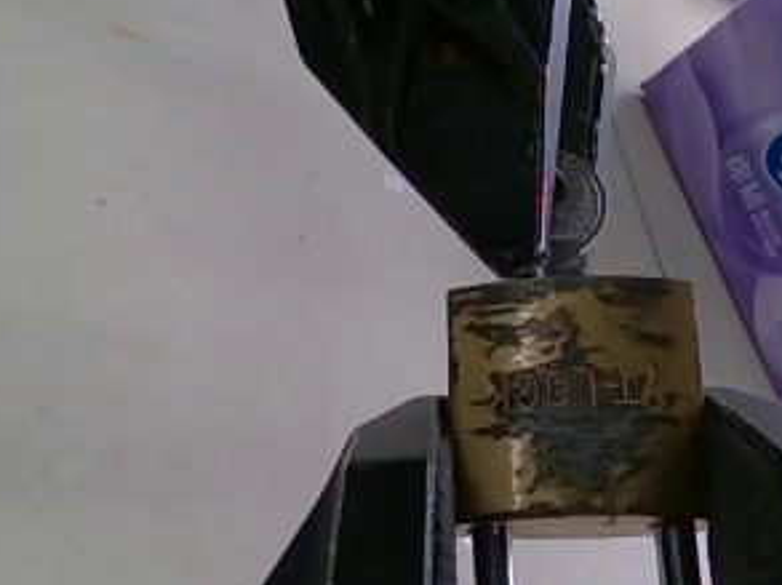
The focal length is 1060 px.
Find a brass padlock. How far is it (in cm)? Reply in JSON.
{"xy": [575, 404], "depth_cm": 9.8}
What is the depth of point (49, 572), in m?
0.17
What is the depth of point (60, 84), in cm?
21.3
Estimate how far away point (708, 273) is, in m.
0.32
